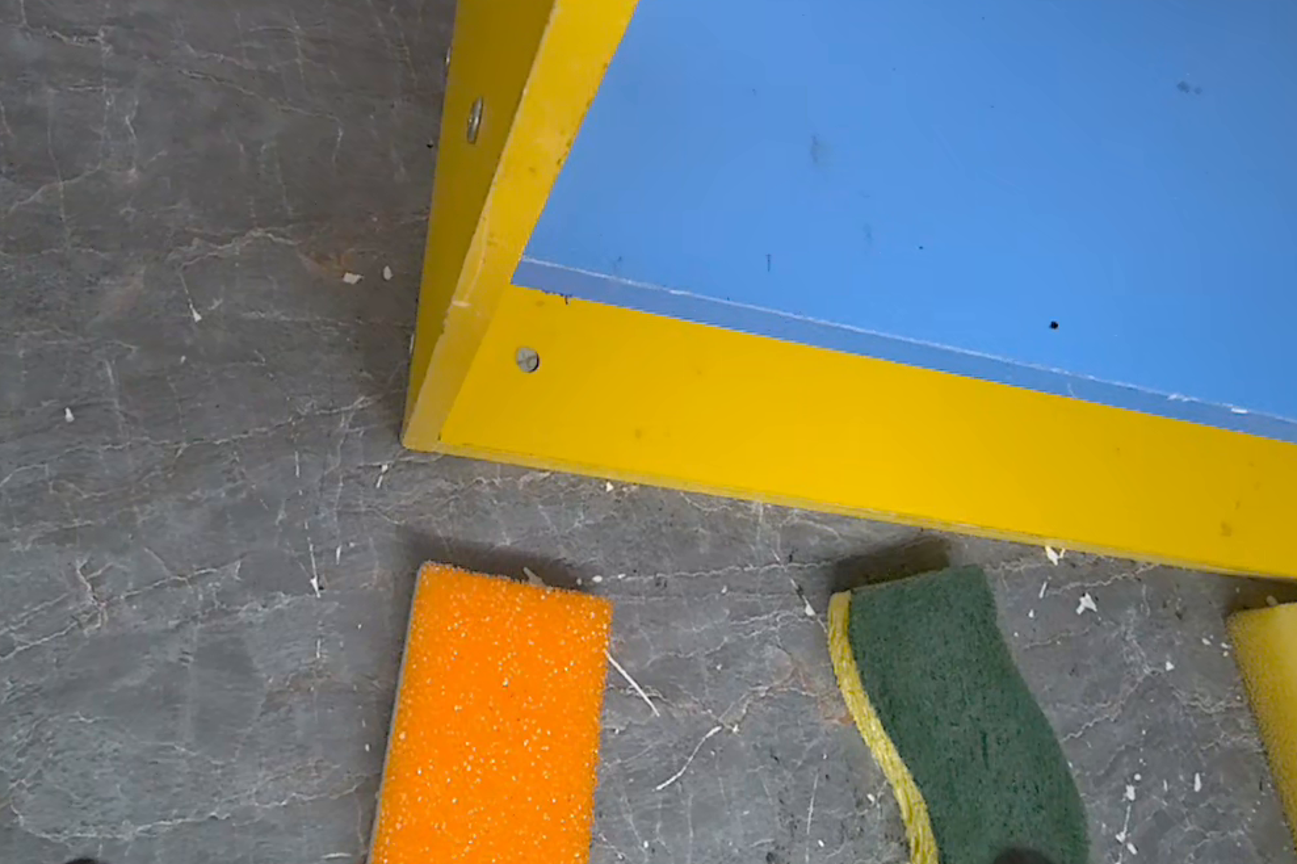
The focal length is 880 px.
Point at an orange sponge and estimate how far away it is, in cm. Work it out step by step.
Position in the image: (481, 833)
Opposite edges: (385, 765), (594, 790)
Span in pixels = √((594 − 385)² + (790 − 765)²) = 210 px
Actual span ≈ 6.9 cm
Depth = focal length × actual span ÷ span in pixels = 880 × 6.9 ÷ 210 = 28.9 cm
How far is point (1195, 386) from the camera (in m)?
0.249
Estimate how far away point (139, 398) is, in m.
0.313
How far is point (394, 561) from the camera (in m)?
0.318
